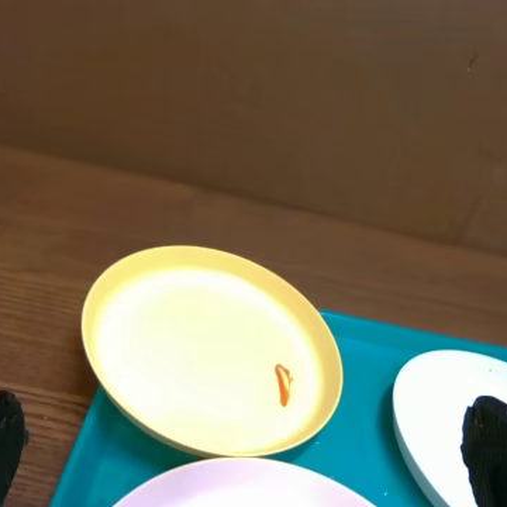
- If you faced the camera, which of your ears, left or right, would be farther from the white plate at column 447, row 378? Return JSON.
- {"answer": "right"}
- When the tray at column 119, row 457 is dragged toward the photo's centre, which side of it trails, left or right? Return JSON.
- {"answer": "left"}
- Which way should the white plate at column 447, row 378 be pushed to move it toward the nearest side edge of the photo, right or left? Return JSON.
- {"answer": "right"}
